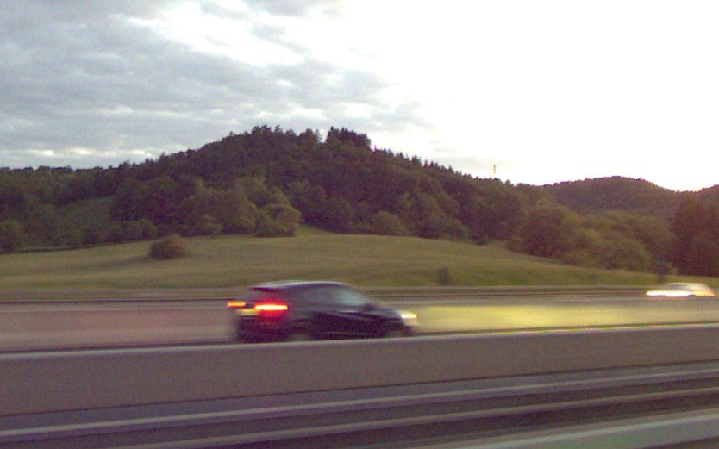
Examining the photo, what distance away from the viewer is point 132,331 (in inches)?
755

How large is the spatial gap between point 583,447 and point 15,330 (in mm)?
16056

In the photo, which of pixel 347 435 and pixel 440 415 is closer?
pixel 347 435

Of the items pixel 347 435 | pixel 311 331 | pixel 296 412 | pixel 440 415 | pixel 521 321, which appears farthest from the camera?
pixel 521 321

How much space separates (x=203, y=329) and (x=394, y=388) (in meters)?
12.6

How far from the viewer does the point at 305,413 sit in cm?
343

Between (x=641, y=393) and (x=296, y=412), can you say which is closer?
(x=296, y=412)

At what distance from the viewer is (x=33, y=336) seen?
1767 centimetres

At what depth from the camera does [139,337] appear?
63.5 feet

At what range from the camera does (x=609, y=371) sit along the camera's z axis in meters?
4.45

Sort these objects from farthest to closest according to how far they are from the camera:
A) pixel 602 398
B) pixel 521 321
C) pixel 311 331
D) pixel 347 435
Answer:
pixel 521 321 → pixel 311 331 → pixel 602 398 → pixel 347 435

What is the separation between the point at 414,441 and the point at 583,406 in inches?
84.7

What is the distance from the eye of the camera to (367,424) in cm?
678

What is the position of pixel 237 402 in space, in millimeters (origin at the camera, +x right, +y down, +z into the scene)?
(-450, 631, 3059)

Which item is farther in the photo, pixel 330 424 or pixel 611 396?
pixel 611 396

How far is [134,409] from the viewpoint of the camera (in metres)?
2.77

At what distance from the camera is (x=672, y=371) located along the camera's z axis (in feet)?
16.8

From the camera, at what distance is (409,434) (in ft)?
22.9

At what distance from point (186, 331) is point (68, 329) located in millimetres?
4241

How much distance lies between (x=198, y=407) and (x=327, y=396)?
1.97ft

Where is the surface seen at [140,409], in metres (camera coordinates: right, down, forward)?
(-0.74, 0.60, 2.77)

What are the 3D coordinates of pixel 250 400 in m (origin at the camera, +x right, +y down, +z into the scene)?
(-0.40, 0.61, 3.04)

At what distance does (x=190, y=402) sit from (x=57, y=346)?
16260 millimetres
